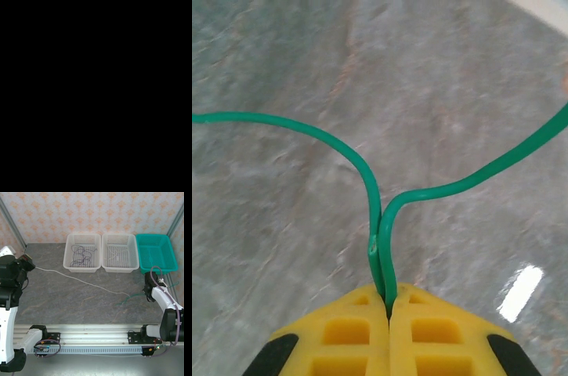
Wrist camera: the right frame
> depth of the point at (532, 37)
Use a full sentence.
The point at (532, 37) appears at a camera distance of 0.154 m.
> what depth is the point at (479, 185) at
Use a full sentence.
The point at (479, 185) lies at roughly 0.151 m from the camera.
> Between the point at (240, 142) and the point at (242, 60), how far is it? Use a full sentence.
Going straight from the point at (242, 60) to the point at (240, 142) covers 0.044 m.
> Which of the point at (360, 299) or the point at (418, 262) is the shorter distance from the camera? Use a full sentence.
Of the point at (360, 299) and the point at (418, 262), the lower depth value goes to the point at (360, 299).
